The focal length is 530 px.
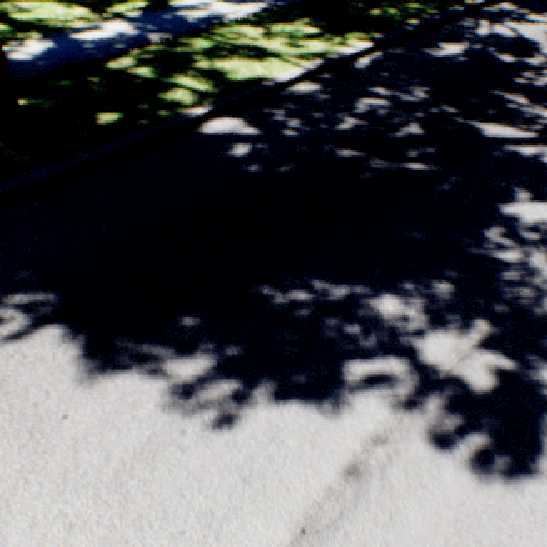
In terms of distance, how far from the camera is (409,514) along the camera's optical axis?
358cm

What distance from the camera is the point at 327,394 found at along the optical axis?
4199 mm

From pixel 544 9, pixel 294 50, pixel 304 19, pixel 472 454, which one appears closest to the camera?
pixel 472 454

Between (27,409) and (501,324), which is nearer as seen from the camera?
(27,409)

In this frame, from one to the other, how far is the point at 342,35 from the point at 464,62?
210 cm

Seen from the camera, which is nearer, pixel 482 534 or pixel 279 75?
pixel 482 534

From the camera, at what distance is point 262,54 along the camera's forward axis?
27.3 feet

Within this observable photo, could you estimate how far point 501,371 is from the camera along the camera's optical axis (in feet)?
14.6

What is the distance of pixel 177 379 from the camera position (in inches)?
166

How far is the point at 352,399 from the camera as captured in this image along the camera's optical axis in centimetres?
418

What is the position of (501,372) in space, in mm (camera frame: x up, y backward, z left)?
(-832, -4447, -1919)

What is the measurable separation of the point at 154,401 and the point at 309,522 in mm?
1442

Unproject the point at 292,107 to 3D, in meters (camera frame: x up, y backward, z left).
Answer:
(2.32, -7.44, -0.28)

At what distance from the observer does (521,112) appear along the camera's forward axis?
777 centimetres

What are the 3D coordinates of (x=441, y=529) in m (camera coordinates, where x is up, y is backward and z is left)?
(-1.70, -3.52, -1.12)

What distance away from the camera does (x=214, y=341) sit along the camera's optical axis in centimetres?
451

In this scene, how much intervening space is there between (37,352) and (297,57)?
20.0 ft

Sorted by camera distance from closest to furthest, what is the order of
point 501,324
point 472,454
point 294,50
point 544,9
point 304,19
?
point 472,454 < point 501,324 < point 294,50 < point 304,19 < point 544,9

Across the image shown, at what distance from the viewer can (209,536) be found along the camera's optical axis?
342cm

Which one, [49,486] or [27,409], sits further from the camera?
[27,409]

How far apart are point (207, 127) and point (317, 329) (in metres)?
3.51

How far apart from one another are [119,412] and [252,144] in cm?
390

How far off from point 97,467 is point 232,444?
3.07 feet
